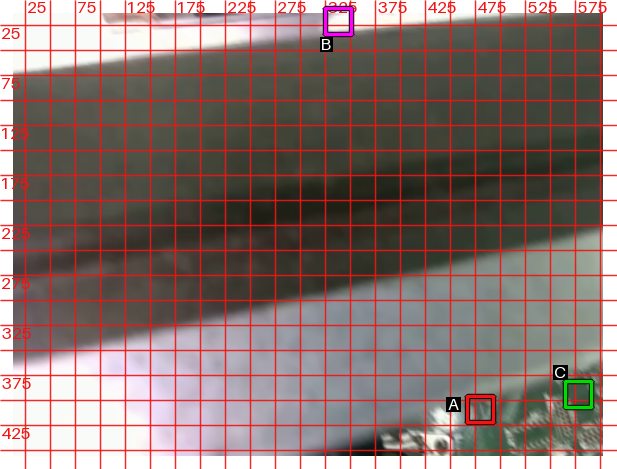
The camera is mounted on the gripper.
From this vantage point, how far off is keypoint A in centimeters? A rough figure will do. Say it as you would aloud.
Seventeen centimetres
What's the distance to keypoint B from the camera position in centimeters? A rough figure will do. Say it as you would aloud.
Twenty-two centimetres
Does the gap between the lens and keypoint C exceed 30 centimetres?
No
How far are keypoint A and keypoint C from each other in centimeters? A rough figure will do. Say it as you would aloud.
Five centimetres
